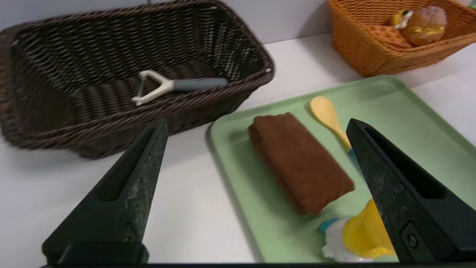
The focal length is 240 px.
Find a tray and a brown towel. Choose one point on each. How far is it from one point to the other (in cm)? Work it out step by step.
Tray: at (376, 99), depth ≈ 43.2 cm
Brown towel: at (313, 179), depth ≈ 26.4 cm
Offset in the image plane ≈ 20.2 cm
Depth offset = 43.2 − 26.4 = 16.8 cm
Total distance = √(offset in the image plane² + depth offset²) = √(20.2² + 16.8²) = 26.3 cm
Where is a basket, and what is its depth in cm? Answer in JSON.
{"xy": [75, 57], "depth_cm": 34.3}
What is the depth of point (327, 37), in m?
0.54
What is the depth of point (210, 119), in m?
0.36
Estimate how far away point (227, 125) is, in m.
0.36
